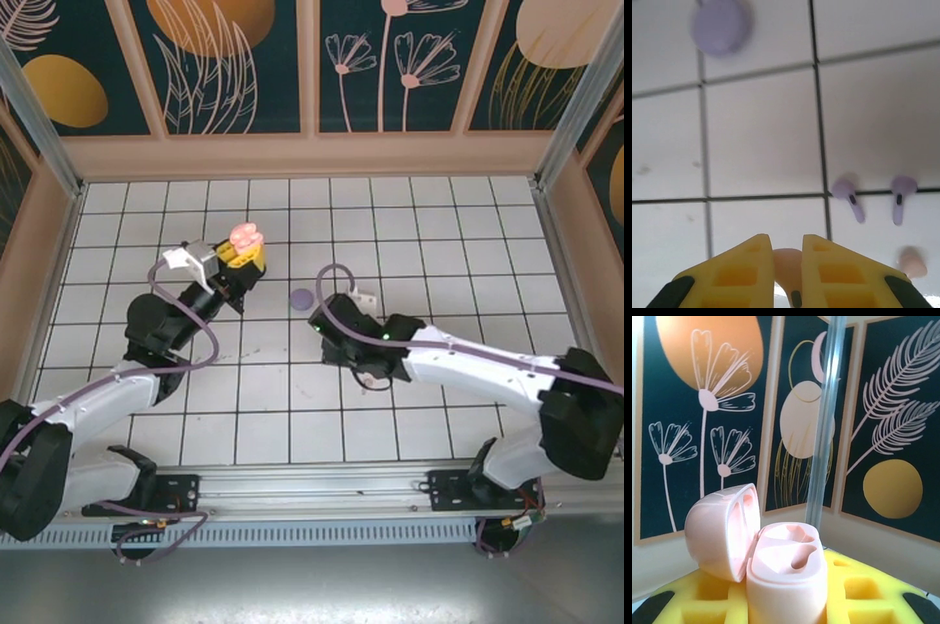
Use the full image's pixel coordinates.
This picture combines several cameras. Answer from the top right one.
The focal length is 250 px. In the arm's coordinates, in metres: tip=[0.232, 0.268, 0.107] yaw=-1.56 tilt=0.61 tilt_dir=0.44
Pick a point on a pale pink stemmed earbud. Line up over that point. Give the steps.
Pale pink stemmed earbud: pixel (787, 266)
Going straight down, the gripper lands at: (824, 212)
Offset right in the image ≈ -0.001 m
Offset up in the image ≈ -0.006 m
Image right, in the arm's axes = (cos(yaw), sin(yaw)) = (cos(-1.56), sin(-1.56)) = (0.011, -1.000)
Image up, in the arm's axes = (-sin(yaw), cos(yaw)) = (1.000, 0.011)
Move = offset right * image right + offset up * image up = -0.001 * (0.011, -1.000) + (-0.006) * (1.000, 0.011) = (-0.006, 0.001) m
Goal = tip + move = (0.232, 0.268) + (-0.006, 0.001) = (0.226, 0.269) m
Distance to move = sqrt((-0.006)^2 + 0.001^2) = 0.006 m
Already lined up (within 0.02 m)? 0.006 < 0.02, so yes
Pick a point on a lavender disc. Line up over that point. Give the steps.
Lavender disc: pixel (721, 25)
Going straight down, the gripper lands at: (824, 212)
Offset right in the image ≈ -0.072 m
Offset up in the image ≈ 0.145 m
Image right, in the arm's axes = (cos(yaw), sin(yaw)) = (cos(-1.56), sin(-1.56)) = (0.011, -1.000)
Image up, in the arm's axes = (-sin(yaw), cos(yaw)) = (1.000, 0.011)
Move = offset right * image right + offset up * image up = -0.072 * (0.011, -1.000) + 0.145 * (1.000, 0.011) = (0.144, 0.074) m
Goal = tip + move = (0.232, 0.268) + (0.144, 0.074) = (0.376, 0.342) m
Distance to move = sqrt(0.144^2 + 0.074^2) = 0.162 m
Already lined up (within 0.02 m)? 0.162 >= 0.02, so no
